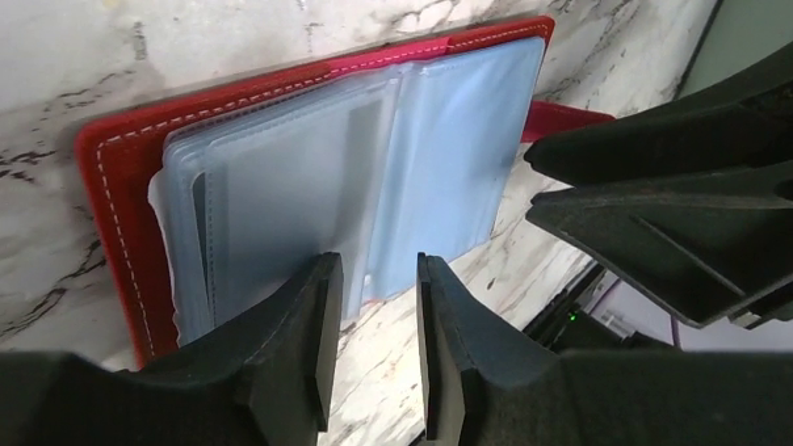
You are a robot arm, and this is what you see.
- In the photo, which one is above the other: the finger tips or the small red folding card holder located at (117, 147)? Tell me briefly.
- The small red folding card holder located at (117, 147) appears above the finger tips in the photo.
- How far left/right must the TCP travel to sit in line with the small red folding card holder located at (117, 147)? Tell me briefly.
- Best guess: 4.6 centimeters left.
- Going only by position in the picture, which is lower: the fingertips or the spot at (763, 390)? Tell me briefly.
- The spot at (763, 390) is lower in the picture.
